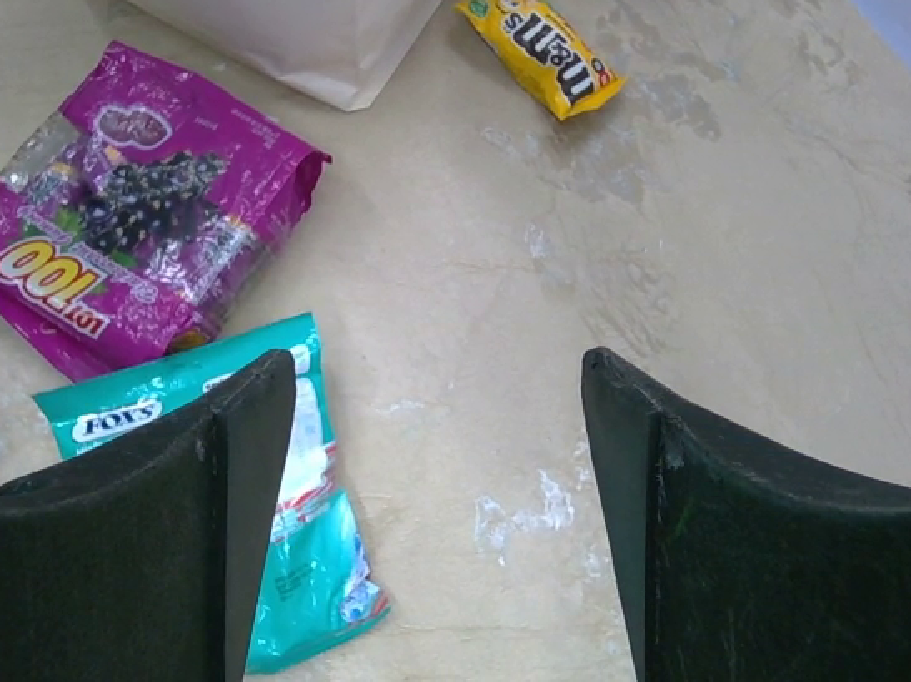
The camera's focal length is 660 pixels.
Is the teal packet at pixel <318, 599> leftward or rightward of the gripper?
left
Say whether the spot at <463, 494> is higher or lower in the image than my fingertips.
lower
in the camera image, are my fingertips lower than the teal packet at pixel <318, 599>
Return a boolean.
false
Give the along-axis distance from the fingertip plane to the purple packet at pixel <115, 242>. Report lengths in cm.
14.9 cm
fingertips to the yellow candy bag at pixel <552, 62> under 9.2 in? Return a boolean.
false
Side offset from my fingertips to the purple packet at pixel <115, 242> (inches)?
left 6.6 in
